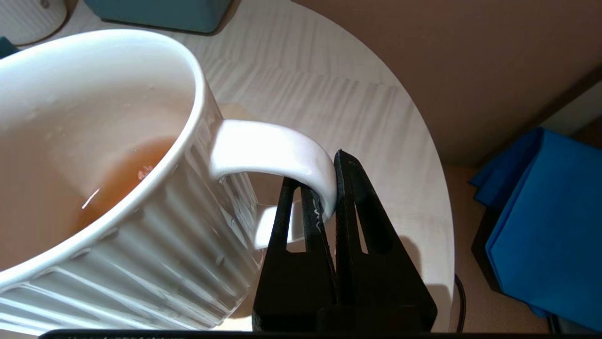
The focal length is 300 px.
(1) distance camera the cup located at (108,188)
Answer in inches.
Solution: Roughly 5.4 in from the viewpoint.
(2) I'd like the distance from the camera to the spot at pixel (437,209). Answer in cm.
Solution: Maybe 24.5 cm.
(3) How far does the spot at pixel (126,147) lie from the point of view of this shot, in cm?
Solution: Depth: 13.6 cm.
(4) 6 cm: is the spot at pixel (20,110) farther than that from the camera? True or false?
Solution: true
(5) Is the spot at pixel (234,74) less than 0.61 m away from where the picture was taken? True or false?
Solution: true
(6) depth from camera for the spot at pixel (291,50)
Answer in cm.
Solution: Somewhere near 33.7 cm.
